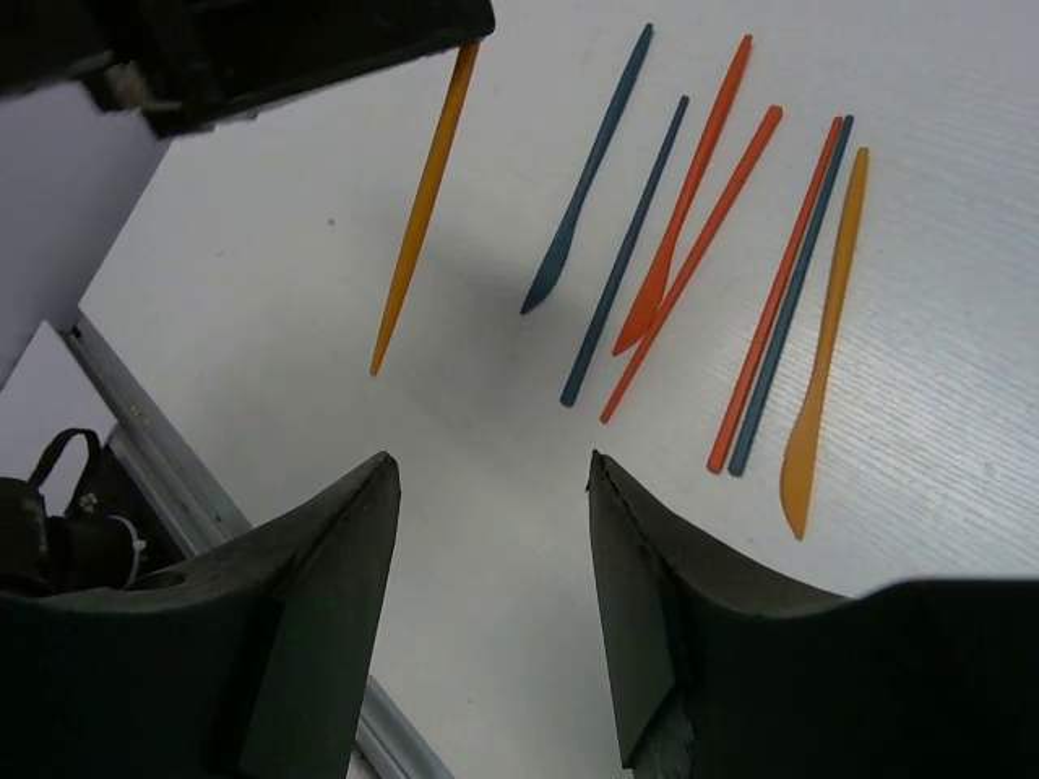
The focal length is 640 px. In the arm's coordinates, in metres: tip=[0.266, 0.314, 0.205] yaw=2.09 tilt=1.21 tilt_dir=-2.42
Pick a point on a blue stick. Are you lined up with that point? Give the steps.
Blue stick: at (770, 364)
Spot straight below the gripper: (687, 528)
Gap right in the picture ≈ 0.047 m
Gap up in the picture ≈ 0.076 m
Picture right, in the arm's axes = (cos(yaw), sin(yaw)) = (cos(2.09), sin(2.09)) = (-0.496, 0.868)
Picture up, in the arm's axes = (-sin(yaw), cos(yaw)) = (-0.868, -0.496)
Move = gap right × picture right + gap up × picture up = 0.047 × (-0.496, 0.868) + 0.076 × (-0.868, -0.496) = (-0.089, 0.003) m
Goal = tip + move = (0.266, 0.314) + (-0.089, 0.003) = (0.177, 0.317) m
Distance to move = √((-0.089)² + 0.003²) = 0.089 m
Lined up (within 0.02 m)? 0.089 ≥ 0.02, so no
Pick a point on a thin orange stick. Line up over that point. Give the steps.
Thin orange stick: at (773, 114)
Spot straight below the gripper: (687, 528)
Gap right in the picture ≈ 0.062 m
Gap up in the picture ≈ 0.210 m
Picture right, in the arm's axes = (cos(yaw), sin(yaw)) = (cos(2.09), sin(2.09)) = (-0.496, 0.868)
Picture up, in the arm's axes = (-sin(yaw), cos(yaw)) = (-0.868, -0.496)
Move = gap right × picture right + gap up × picture up = 0.062 × (-0.496, 0.868) + 0.210 × (-0.868, -0.496) = (-0.213, -0.050) m
Goal = tip + move = (0.266, 0.314) + (-0.213, -0.050) = (0.053, 0.264) m
Distance to move = √((-0.213)² + (-0.050)²) = 0.219 m
Already lined up (within 0.02 m)? 0.219 ≥ 0.02, so no
